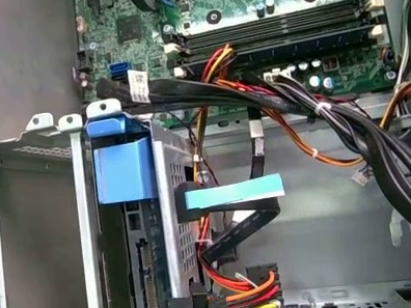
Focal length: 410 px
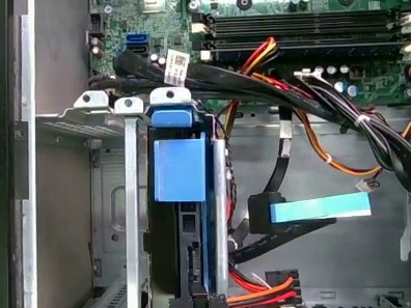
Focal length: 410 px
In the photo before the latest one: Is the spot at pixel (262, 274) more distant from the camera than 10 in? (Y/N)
N.
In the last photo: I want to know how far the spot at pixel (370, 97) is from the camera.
About 12.3 in.
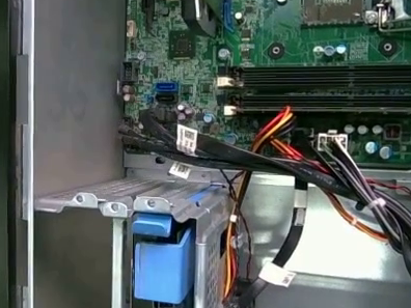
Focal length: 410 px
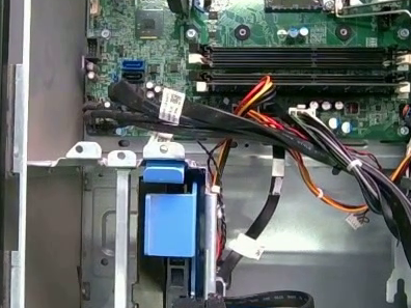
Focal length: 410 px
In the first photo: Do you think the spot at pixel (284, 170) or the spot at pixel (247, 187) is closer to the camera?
The spot at pixel (247, 187).
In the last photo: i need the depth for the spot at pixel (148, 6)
About 12.3 in.
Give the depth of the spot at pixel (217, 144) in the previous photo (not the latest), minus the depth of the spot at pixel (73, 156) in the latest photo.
2.9 in.
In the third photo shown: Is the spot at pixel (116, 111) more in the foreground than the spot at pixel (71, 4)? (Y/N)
N.
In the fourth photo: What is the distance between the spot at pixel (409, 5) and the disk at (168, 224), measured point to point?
About 9.8 in.
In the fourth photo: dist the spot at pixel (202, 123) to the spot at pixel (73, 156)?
About 3.6 in.
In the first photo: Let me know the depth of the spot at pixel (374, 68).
About 12.1 in.
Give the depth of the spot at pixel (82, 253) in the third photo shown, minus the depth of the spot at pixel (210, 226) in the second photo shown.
3.8 in.
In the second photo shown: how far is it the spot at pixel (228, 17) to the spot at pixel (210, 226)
About 7.3 in.
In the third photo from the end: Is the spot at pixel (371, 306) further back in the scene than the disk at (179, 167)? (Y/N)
Y.
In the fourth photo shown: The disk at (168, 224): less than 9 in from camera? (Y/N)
Y.
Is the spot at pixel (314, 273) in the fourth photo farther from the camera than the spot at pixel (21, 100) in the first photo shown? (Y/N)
Y.
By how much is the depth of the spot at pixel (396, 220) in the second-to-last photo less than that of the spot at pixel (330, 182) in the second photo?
3.7 in.
